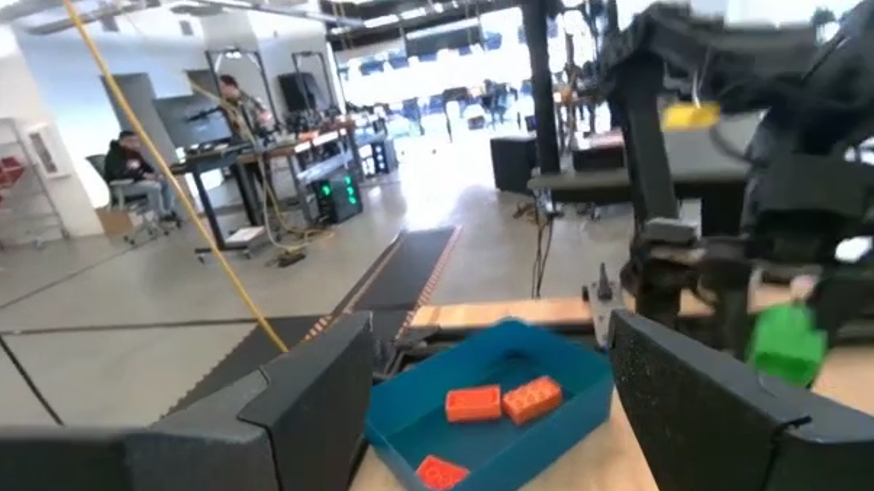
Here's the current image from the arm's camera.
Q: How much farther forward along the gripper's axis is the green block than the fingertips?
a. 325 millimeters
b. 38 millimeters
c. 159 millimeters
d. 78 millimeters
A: c
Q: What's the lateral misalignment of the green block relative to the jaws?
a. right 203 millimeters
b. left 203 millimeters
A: a
